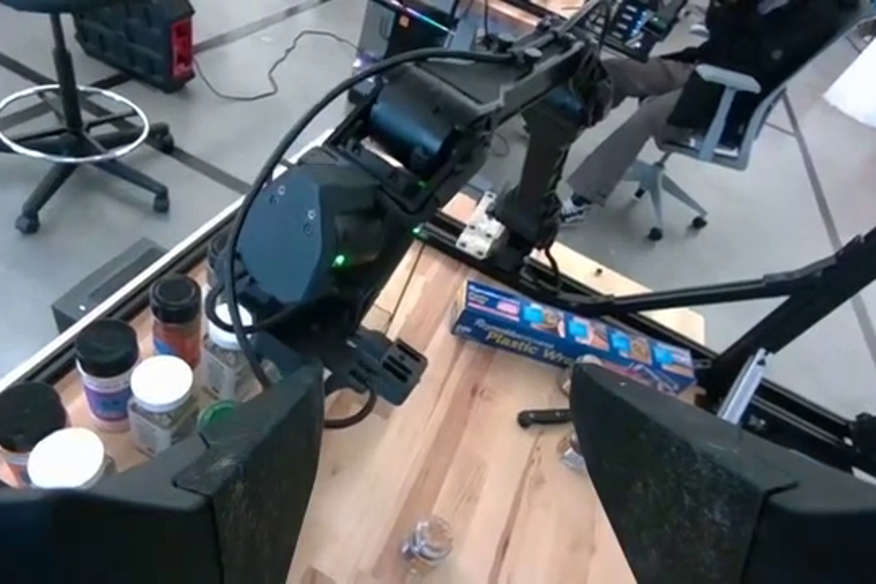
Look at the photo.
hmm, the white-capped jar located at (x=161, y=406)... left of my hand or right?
Left, that's it.
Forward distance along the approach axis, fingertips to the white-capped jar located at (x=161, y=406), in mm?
Around 248 mm forward.
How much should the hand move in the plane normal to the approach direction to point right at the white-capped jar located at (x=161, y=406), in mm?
Go 188 mm left and 159 mm down.
